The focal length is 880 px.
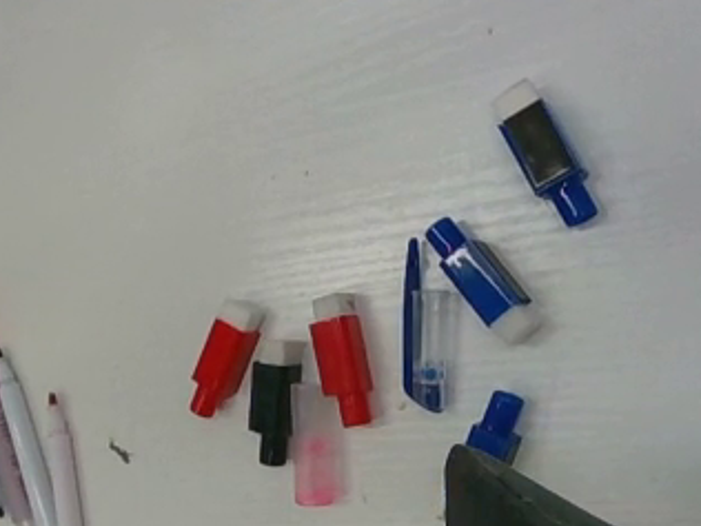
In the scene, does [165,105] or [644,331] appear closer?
[644,331]

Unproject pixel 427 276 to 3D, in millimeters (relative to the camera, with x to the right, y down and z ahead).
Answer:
(22, 4, 266)

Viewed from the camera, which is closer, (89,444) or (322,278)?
(322,278)

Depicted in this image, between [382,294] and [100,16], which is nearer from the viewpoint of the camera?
[382,294]

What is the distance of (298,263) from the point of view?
286 mm

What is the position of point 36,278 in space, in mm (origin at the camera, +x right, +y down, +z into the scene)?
(-125, 6, 338)

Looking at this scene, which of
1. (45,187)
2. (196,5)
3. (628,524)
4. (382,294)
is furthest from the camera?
(45,187)

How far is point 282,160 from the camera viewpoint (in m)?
0.291

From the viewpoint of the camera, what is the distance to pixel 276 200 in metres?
0.291

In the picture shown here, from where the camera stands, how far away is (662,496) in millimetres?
236

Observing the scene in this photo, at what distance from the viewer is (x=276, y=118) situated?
29.2 cm

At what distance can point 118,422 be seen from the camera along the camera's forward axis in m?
0.317

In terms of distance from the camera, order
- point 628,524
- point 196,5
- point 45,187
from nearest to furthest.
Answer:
point 628,524 < point 196,5 < point 45,187

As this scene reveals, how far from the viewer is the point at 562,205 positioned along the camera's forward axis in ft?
0.801

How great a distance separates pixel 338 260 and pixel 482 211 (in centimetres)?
4.7

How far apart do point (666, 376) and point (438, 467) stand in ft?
0.222

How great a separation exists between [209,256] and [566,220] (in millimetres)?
120

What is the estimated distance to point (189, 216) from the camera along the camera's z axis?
30.6 cm

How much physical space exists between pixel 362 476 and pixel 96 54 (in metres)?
0.184

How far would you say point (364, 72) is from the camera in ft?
0.917

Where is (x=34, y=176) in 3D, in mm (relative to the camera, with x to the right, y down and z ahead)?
(-126, -35, 340)

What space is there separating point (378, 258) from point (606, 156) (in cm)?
7.0

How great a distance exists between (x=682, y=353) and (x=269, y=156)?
5.42 inches
